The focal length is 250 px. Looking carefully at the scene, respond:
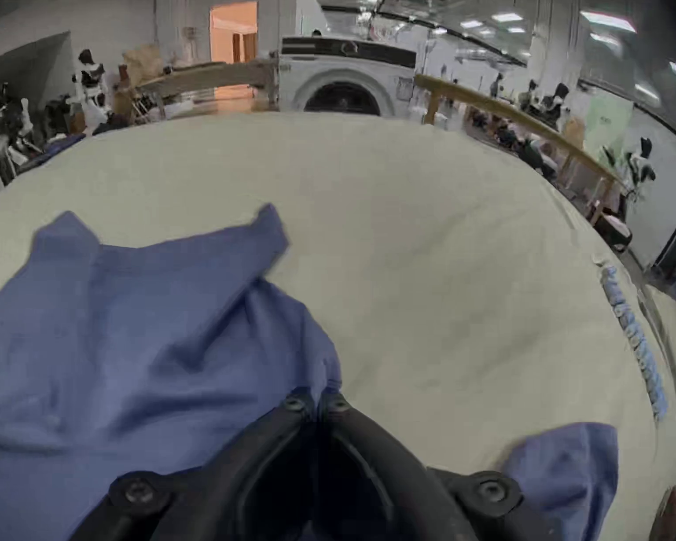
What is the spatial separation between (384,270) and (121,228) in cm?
27.8

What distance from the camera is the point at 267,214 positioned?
0.226m

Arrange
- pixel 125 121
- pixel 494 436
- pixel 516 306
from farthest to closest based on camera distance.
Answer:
pixel 125 121 > pixel 516 306 > pixel 494 436

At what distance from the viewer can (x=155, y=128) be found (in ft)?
1.757

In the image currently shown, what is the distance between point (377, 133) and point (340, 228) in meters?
0.385

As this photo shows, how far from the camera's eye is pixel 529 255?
0.825ft

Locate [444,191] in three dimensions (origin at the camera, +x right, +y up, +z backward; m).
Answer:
(0.152, 0.112, -0.325)

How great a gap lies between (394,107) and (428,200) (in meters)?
0.930

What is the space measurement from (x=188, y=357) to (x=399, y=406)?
0.124m

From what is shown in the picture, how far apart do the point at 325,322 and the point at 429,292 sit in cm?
9.0

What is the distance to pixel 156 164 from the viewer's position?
323 millimetres

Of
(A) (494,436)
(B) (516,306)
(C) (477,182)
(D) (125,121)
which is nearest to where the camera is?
(A) (494,436)

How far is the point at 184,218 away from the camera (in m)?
0.223

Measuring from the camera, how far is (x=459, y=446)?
11.1 cm

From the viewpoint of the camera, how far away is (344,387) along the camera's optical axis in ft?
0.414

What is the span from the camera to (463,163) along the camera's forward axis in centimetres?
44.0

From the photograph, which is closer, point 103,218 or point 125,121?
point 103,218

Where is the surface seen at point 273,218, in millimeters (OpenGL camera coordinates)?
(-58, 48, -223)

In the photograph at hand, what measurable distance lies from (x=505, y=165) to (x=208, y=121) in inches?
31.30

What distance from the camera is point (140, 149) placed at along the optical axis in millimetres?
389

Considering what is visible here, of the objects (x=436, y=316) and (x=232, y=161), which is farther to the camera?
(x=232, y=161)

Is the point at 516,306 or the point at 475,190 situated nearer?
the point at 516,306

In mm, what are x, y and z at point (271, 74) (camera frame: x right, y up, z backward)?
(-306, 988, -977)
